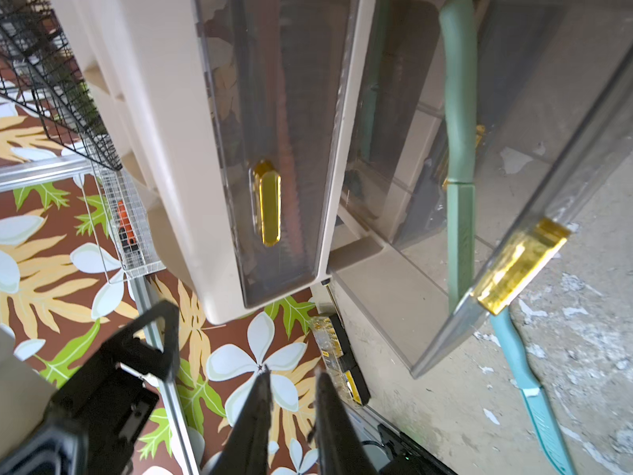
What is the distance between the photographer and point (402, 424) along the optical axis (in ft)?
1.696

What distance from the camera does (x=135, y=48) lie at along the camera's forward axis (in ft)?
0.255

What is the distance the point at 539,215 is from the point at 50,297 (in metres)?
0.829

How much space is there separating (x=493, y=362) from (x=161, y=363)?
335mm

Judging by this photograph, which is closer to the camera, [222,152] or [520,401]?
[222,152]

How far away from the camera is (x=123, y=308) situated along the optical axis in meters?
0.598

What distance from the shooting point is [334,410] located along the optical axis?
80mm

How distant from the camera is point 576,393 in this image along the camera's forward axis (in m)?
0.246

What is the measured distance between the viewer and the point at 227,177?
12.4cm

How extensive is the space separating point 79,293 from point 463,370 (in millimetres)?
767

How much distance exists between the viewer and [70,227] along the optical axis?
0.581m

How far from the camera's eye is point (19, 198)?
55.1cm

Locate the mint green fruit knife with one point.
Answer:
(461, 164)

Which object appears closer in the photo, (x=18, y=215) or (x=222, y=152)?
(x=222, y=152)

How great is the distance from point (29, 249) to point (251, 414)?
31.23 inches

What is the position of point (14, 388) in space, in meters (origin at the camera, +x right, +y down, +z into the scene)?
(-0.198, 0.093, 0.155)

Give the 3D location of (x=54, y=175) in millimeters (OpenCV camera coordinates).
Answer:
(-629, -139, 574)
